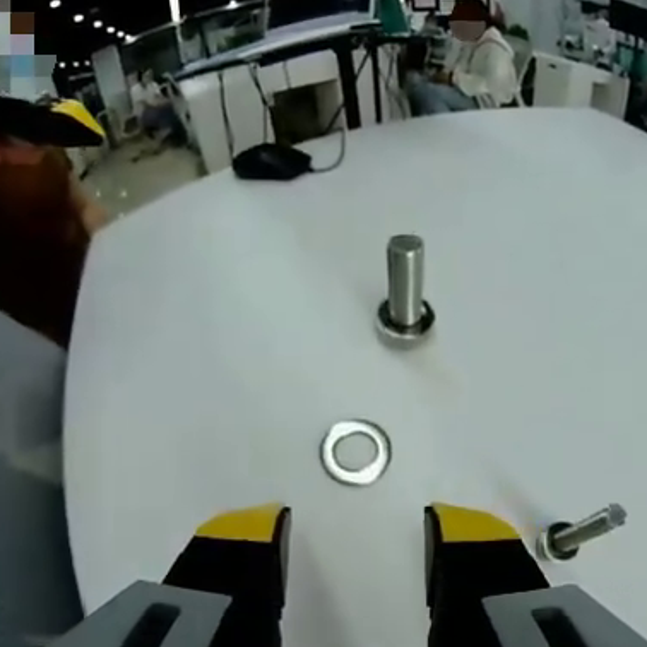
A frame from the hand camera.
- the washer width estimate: 4 centimeters.
